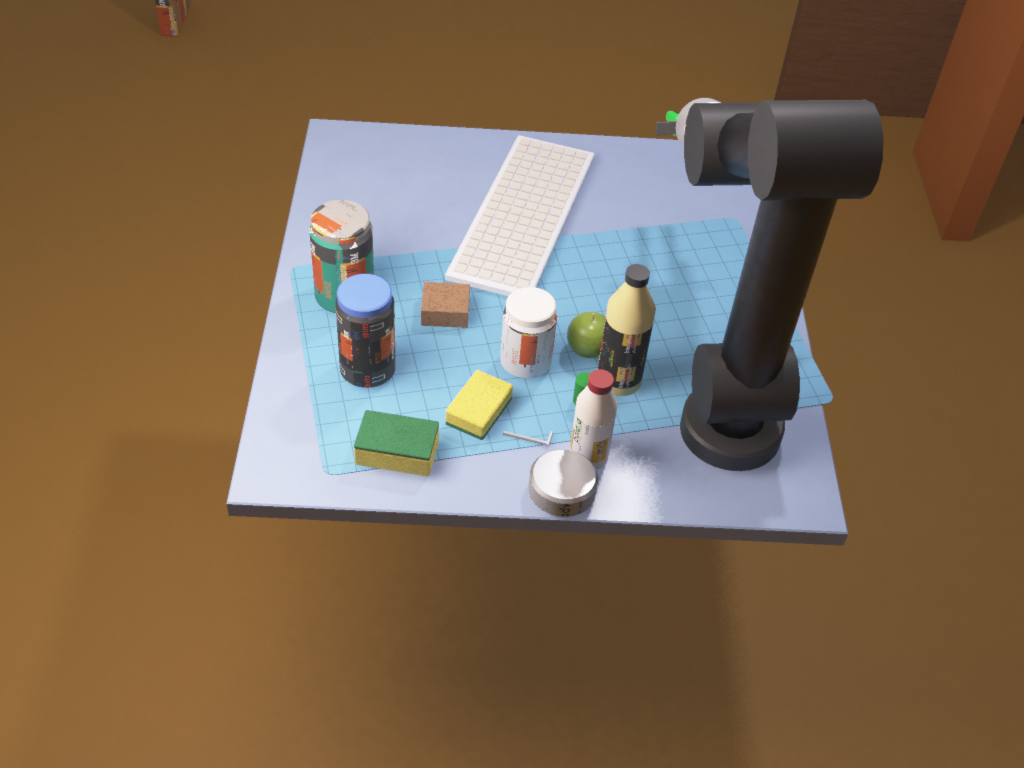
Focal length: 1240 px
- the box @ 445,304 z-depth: 1.7 m.
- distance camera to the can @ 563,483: 1.5 m.
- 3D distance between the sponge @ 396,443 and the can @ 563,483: 0.2 m.
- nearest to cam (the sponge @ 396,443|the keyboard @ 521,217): The sponge.
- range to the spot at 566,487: 1.5 m.
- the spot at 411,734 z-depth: 2.1 m.
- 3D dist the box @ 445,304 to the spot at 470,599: 0.8 m.
